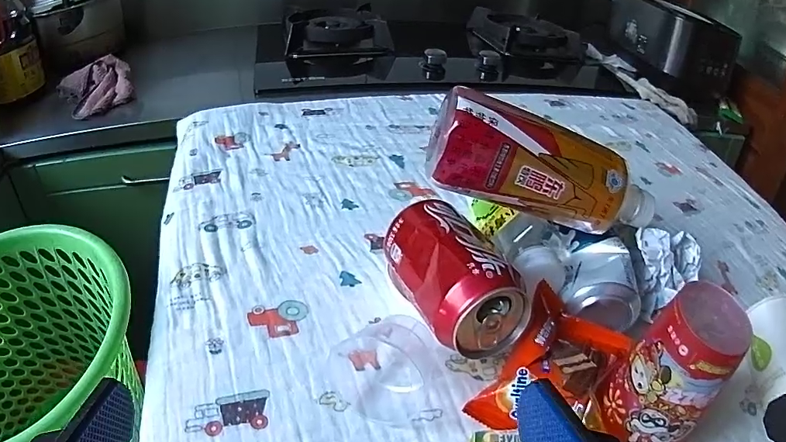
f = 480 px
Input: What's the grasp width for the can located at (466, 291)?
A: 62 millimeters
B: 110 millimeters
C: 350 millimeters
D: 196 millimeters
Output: A
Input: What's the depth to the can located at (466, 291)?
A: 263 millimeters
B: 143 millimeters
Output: A
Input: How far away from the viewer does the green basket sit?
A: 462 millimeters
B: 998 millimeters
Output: A
